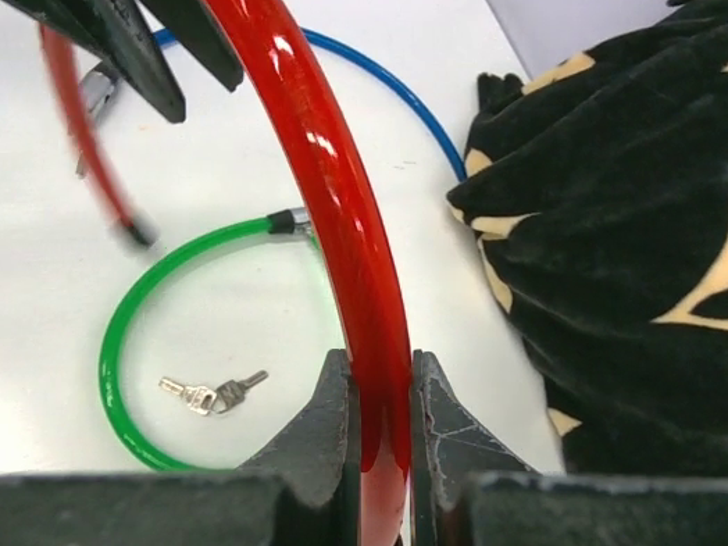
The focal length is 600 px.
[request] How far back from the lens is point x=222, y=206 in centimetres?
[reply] Approximately 52.8 cm
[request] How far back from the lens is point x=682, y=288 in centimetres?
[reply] Approximately 42.2 cm
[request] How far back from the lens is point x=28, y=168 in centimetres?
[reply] Approximately 48.5 cm
